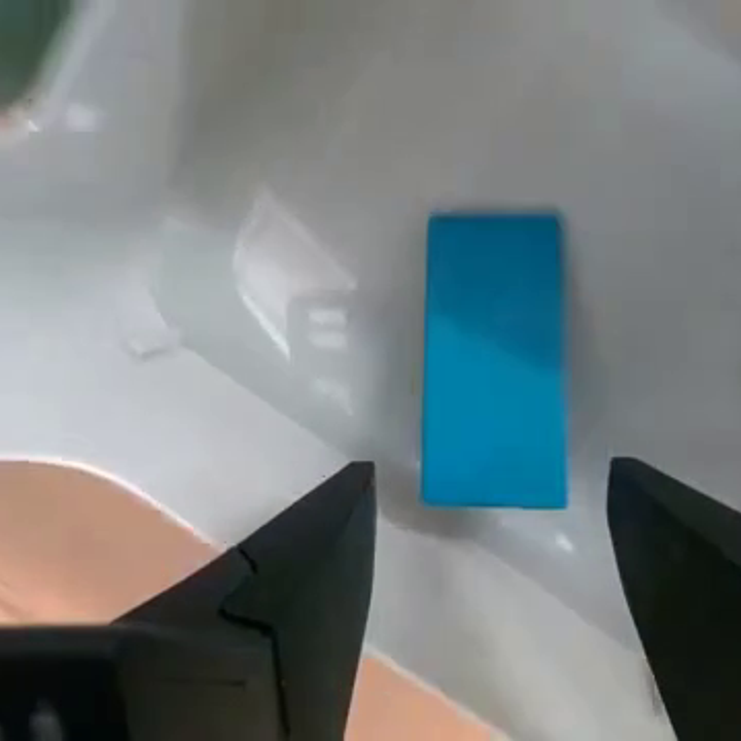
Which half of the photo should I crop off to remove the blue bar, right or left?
right
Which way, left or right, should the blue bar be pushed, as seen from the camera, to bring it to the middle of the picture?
left
